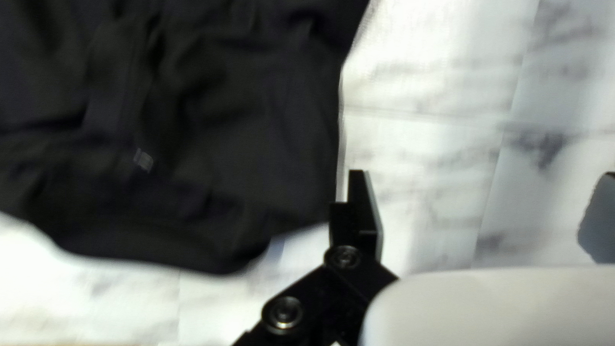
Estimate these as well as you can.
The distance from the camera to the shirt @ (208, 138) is 0.334 meters.
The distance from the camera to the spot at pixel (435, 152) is 0.388 meters.
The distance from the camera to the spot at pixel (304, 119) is 0.344 meters.
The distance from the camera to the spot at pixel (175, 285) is 0.401 meters.
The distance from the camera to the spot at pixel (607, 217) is 0.134 meters.
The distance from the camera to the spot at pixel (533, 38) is 0.365 meters.
